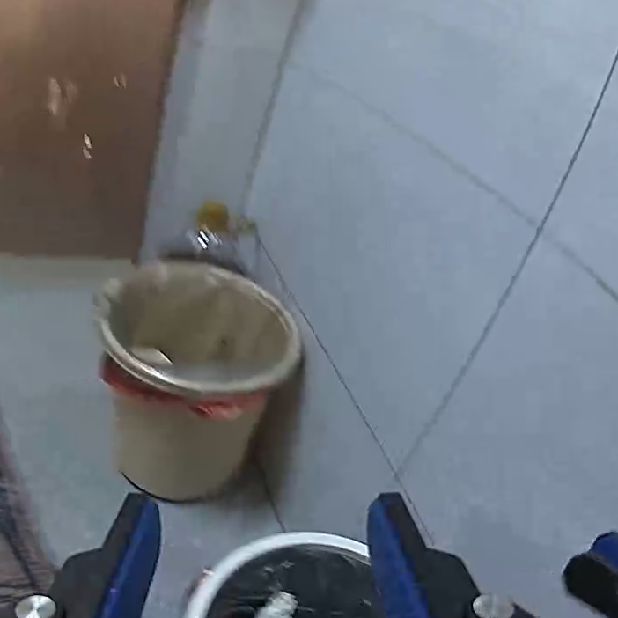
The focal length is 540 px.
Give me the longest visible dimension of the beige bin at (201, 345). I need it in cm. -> approx. 35.5 centimetres
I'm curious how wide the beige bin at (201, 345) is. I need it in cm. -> approx. 23.4 centimetres
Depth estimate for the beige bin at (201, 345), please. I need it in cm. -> approx. 87.4 centimetres
